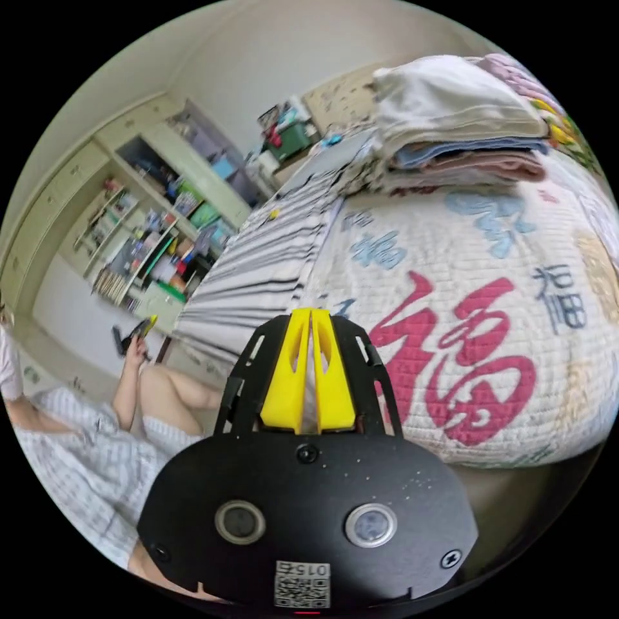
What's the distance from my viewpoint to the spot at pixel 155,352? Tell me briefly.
The spot at pixel 155,352 lies at roughly 2.243 metres from the camera.
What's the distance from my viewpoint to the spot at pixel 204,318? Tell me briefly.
The spot at pixel 204,318 lies at roughly 0.559 metres from the camera.
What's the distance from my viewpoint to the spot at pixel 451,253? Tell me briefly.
The spot at pixel 451,253 lies at roughly 0.225 metres from the camera.
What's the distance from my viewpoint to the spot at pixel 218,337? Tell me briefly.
The spot at pixel 218,337 lies at roughly 0.459 metres from the camera.
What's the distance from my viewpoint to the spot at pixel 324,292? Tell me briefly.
The spot at pixel 324,292 lies at roughly 0.332 metres from the camera.
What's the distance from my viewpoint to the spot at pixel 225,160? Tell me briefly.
The spot at pixel 225,160 lies at roughly 2.222 metres from the camera.
